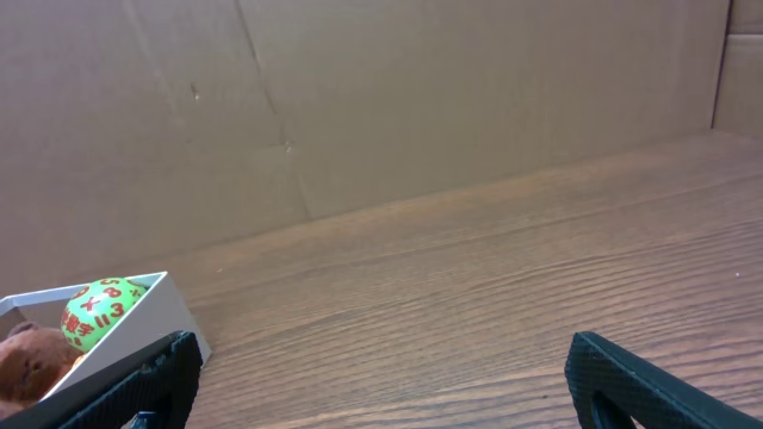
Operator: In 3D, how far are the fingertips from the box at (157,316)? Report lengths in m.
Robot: approximately 0.314 metres
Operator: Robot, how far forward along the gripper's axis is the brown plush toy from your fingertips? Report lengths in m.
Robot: approximately 0.163 metres
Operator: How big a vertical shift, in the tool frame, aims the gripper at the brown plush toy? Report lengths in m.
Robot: down by 0.167 metres
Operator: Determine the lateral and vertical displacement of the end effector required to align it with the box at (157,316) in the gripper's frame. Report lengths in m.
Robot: left by 0.194 metres; down by 0.151 metres
